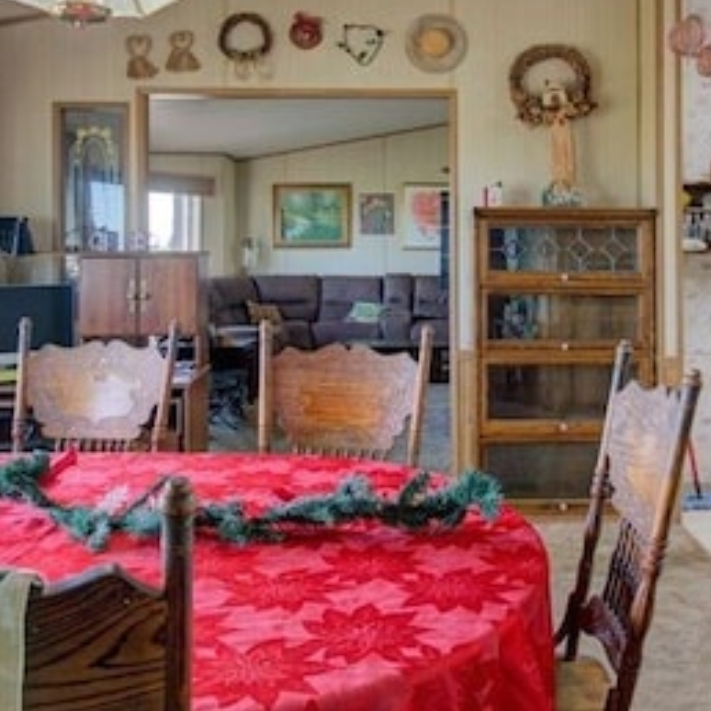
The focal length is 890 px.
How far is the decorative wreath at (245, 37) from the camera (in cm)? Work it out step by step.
Edge pixels: (217, 37), (274, 37)
Real size ≈ 29.1 cm
Size in pixels = 274 − 217 = 57 px
Distance = focal length × real size ÷ size in pixels = 890 × 29.1 ÷ 57 = 454.4 cm
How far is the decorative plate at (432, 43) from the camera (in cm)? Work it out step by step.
Edge pixels: (405, 43), (467, 43)
Real size ≈ 31.9 cm
Size in pixels = 467 − 405 = 62 px
Distance = focal length × real size ÷ size in pixels = 890 × 31.9 ÷ 62 = 457.9 cm
